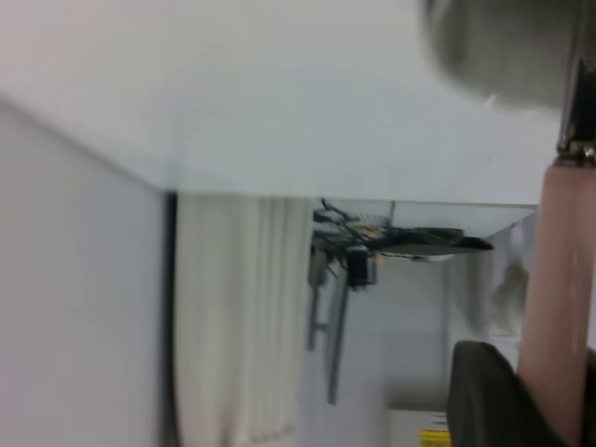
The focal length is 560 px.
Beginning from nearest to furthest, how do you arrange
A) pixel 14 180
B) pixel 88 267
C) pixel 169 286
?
pixel 14 180 < pixel 88 267 < pixel 169 286

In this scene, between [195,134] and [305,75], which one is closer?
[305,75]

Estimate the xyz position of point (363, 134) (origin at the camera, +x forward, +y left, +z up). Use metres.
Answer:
(0.458, -0.057, 0.076)

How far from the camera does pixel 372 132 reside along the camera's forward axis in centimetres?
45.0

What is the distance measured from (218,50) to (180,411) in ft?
2.023

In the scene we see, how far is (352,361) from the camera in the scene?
2813 millimetres

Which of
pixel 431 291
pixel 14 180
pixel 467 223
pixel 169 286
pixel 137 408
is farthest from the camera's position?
pixel 431 291

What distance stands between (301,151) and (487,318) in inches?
88.49

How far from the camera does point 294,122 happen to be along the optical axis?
1.457 feet

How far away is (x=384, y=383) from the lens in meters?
2.813

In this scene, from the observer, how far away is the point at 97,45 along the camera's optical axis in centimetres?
34.0

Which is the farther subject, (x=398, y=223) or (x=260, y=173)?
(x=398, y=223)

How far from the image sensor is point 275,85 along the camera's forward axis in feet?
1.224

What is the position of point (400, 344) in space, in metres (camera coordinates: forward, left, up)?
(2.812, -0.534, -0.575)

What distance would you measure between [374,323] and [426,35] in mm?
2613

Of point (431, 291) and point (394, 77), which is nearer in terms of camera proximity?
point (394, 77)

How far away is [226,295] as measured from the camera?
2.621 feet

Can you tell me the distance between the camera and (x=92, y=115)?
475 mm

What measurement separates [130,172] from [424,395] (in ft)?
7.992

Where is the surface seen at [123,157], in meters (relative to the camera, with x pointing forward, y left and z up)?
(0.613, 0.183, 0.076)

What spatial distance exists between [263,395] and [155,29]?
23.99 inches

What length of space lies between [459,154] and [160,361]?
55.1 centimetres

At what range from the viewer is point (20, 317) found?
1.658 feet
